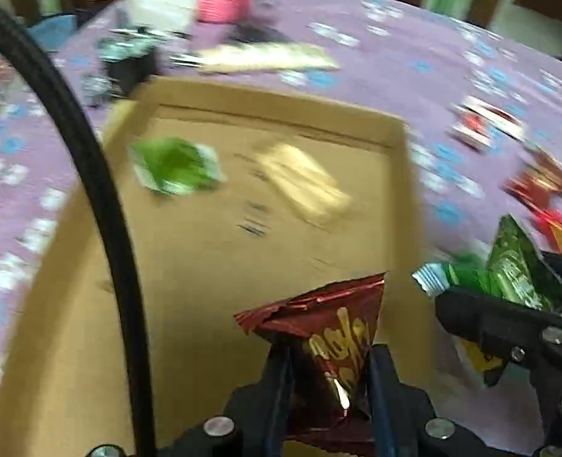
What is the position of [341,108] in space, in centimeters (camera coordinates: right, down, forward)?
(4.3, -8.9, 26.8)

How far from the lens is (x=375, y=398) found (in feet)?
0.284

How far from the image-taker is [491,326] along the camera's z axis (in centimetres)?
10.5

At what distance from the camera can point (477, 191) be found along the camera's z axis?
28.5 cm

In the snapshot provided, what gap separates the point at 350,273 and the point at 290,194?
2.52 inches

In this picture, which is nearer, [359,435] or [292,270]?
[359,435]

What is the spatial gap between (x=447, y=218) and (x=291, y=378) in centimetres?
20.9

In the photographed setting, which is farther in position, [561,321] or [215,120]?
[215,120]

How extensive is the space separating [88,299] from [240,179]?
12.7cm

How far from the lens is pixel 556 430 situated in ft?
0.205

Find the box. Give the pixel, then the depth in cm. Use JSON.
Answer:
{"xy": [72, 350], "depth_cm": 18.2}

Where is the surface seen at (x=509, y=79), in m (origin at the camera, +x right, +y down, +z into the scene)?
(0.303, -0.214, 0.422)

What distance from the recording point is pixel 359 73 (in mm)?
373

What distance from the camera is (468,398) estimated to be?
0.602 ft

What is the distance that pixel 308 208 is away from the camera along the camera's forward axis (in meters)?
0.240

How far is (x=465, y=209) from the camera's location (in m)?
0.271

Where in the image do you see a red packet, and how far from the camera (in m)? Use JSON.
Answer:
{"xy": [331, 350], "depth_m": 0.102}

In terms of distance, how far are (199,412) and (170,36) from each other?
0.389 metres

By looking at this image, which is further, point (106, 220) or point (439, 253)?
point (439, 253)
